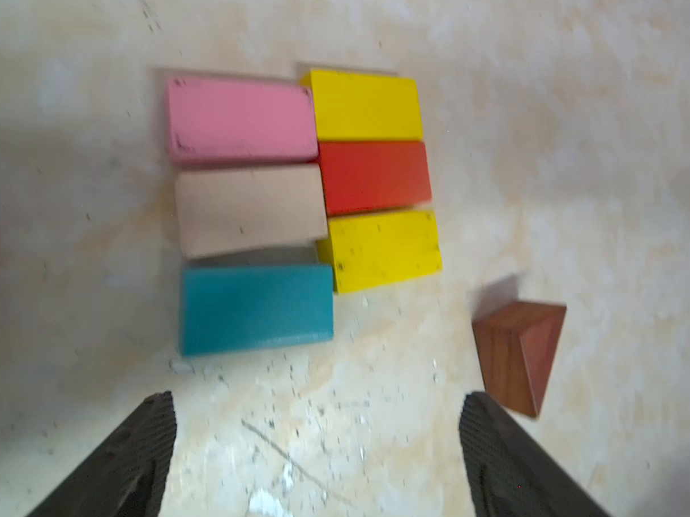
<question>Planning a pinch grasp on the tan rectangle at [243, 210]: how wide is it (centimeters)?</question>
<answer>Best guess: 2.9 cm.</answer>
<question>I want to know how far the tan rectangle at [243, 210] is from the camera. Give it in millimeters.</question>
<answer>Estimated at 148 mm.</answer>
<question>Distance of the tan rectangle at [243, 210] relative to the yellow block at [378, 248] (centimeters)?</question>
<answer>About 6.5 cm apart.</answer>
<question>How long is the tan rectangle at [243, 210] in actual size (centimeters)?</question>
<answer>Best guess, 5.9 cm.</answer>
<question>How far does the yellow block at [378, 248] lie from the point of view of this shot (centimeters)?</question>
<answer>It's about 17.4 cm away.</answer>
